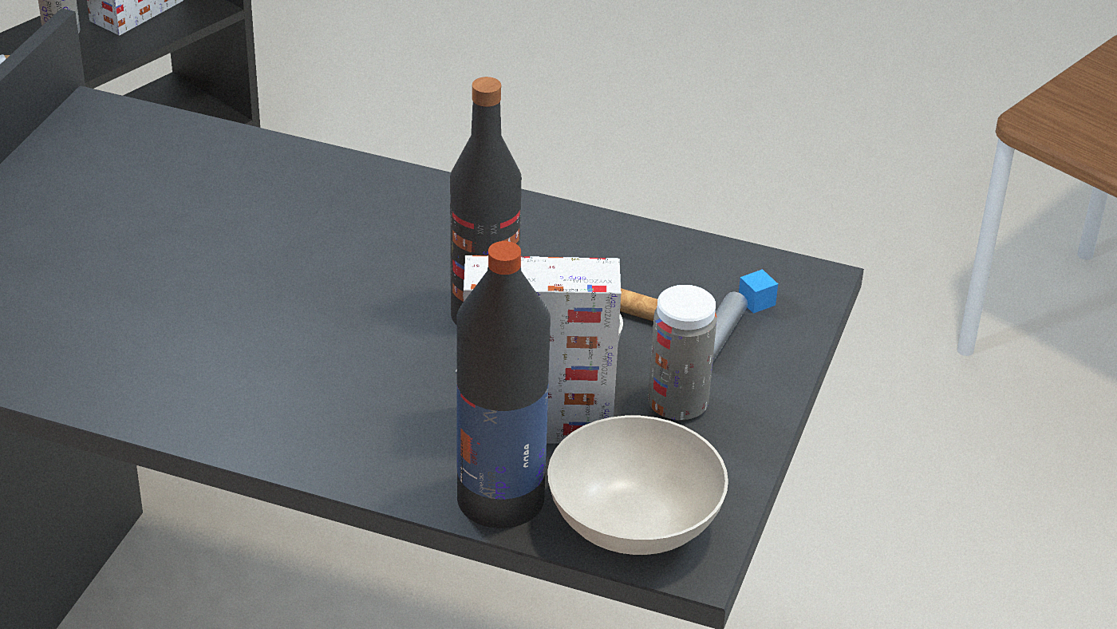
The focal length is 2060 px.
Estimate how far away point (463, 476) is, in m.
2.025
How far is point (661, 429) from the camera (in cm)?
208.8
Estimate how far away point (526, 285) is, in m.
1.902
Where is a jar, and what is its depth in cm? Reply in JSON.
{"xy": [682, 352], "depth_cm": 211.0}
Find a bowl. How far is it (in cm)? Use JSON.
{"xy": [637, 484], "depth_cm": 209.0}
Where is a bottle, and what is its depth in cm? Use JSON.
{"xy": [482, 188], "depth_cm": 215.8}
